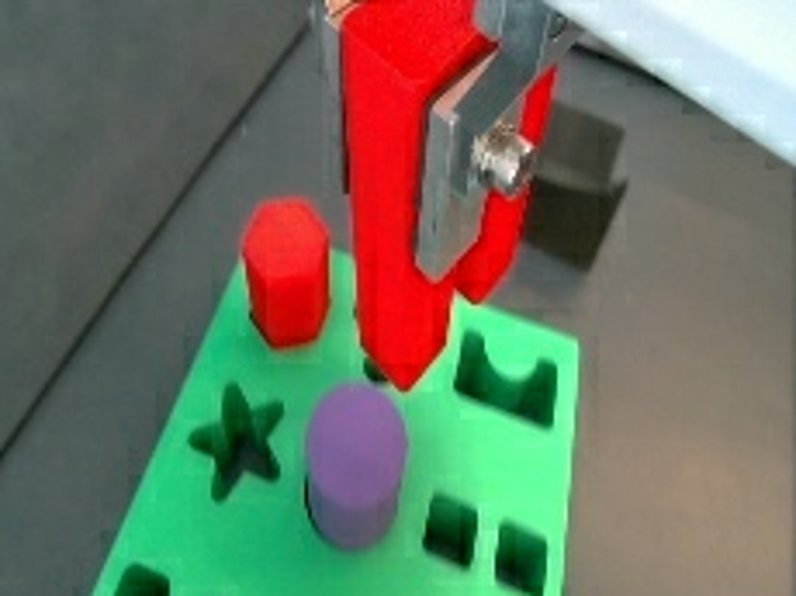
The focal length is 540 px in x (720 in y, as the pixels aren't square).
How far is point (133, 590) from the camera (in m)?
0.289
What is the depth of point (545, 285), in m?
0.438
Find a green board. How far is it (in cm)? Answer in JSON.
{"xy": [209, 576], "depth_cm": 28.0}
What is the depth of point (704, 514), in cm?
35.7
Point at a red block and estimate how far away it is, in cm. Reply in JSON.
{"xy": [285, 240], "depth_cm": 31.3}
